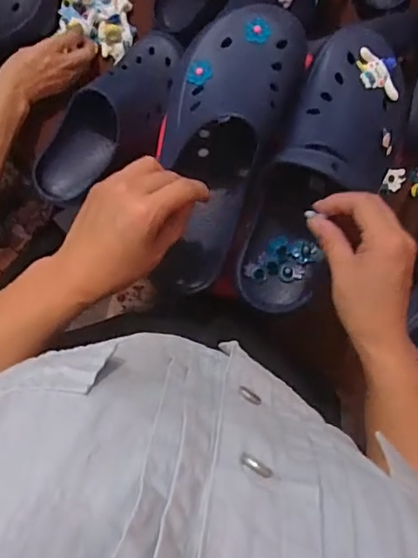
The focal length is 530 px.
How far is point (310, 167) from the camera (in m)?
0.47
